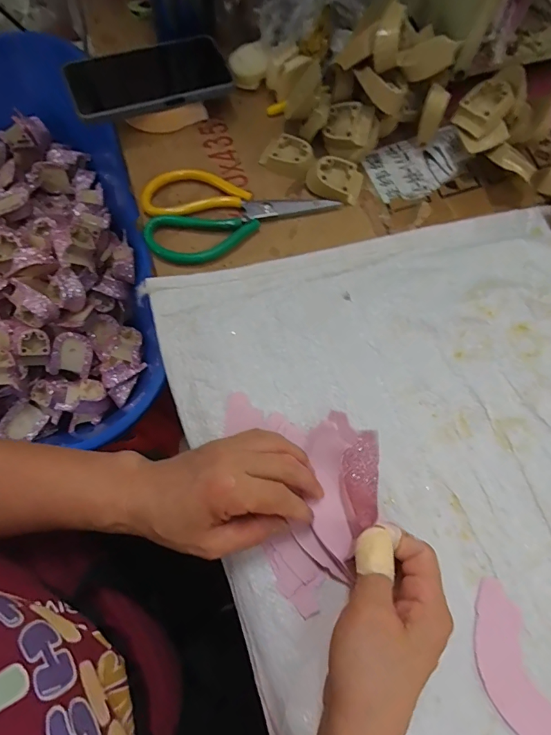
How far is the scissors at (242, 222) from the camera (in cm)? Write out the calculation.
Edges: (140, 206), (339, 206)
Real size parallel to the image plane ≈ 19.8 cm
Size in the image = 339 − 140 = 199 px
Focal length ≈ 430 px
Depth = focal length × real size ÷ size in the image = 430 × 19.8 ÷ 199 = 42.8 cm
